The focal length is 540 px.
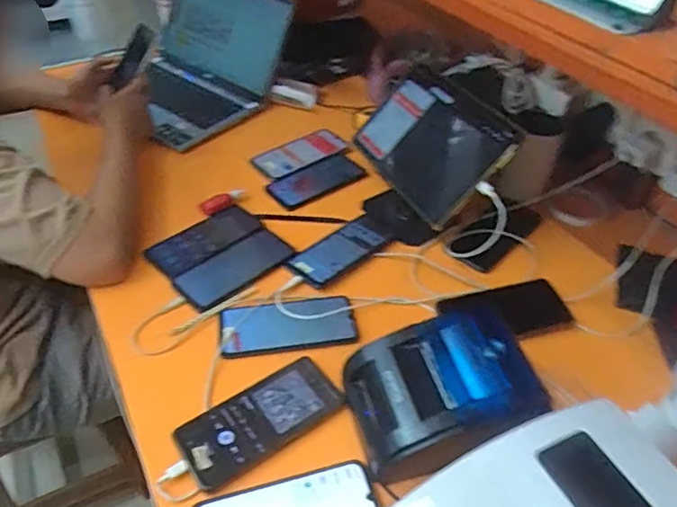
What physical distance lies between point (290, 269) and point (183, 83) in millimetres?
607

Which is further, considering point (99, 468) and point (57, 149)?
point (99, 468)

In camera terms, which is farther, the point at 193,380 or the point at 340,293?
the point at 340,293

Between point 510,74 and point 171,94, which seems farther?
point 171,94

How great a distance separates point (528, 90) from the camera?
2.791 feet

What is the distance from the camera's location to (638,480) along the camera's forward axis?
382mm

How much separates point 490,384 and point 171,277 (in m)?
0.427

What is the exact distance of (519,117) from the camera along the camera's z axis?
2.813 ft

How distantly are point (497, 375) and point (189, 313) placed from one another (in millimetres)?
377

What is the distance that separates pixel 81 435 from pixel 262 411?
86.0cm

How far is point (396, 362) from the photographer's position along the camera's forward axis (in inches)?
21.54

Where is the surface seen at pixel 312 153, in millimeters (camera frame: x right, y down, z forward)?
(-45, -174, 944)

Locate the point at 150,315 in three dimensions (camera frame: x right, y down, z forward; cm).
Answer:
(-23.2, 7.6, 67.1)

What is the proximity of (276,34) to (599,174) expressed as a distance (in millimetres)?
661

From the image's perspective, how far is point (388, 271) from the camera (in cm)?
73.8

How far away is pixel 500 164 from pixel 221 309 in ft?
1.306

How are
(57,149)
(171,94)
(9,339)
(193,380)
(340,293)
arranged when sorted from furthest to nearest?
(171,94) → (57,149) → (9,339) → (340,293) → (193,380)

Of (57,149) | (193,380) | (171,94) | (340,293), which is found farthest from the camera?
(171,94)

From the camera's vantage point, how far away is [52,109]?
95.7cm

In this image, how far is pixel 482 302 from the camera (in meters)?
0.695

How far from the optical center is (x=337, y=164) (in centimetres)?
92.9

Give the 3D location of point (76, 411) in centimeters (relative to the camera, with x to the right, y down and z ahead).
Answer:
(-42.5, 25.6, 88.0)

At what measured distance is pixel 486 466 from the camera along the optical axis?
38.0 centimetres
